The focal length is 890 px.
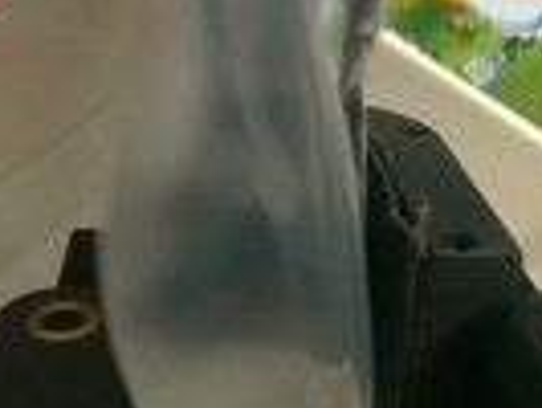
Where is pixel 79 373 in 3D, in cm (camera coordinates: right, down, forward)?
(-1.6, 1.4, 7.1)

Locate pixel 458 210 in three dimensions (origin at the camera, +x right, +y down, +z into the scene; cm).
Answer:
(1.7, 0.0, 8.6)

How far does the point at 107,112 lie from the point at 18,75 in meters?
0.042

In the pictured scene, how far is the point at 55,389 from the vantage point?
0.069 metres

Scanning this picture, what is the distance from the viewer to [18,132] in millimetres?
225

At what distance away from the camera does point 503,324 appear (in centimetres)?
7.9

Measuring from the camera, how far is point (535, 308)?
7.9 centimetres

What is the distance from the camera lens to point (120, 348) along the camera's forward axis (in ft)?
0.246

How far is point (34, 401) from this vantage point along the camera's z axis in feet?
0.220

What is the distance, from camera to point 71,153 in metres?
0.243

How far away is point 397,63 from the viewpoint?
0.727ft

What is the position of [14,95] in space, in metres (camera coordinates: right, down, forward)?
(-0.064, -0.027, 0.214)

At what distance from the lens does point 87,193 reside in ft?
0.779
